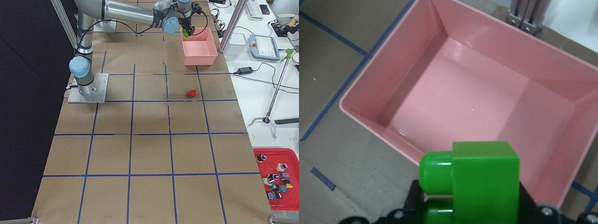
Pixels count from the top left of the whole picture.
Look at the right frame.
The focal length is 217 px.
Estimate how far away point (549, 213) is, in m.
0.106
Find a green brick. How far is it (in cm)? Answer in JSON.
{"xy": [479, 184], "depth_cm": 12.9}
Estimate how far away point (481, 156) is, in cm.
12.9
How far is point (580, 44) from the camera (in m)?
0.414
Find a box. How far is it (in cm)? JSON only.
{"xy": [472, 107], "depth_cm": 40.3}
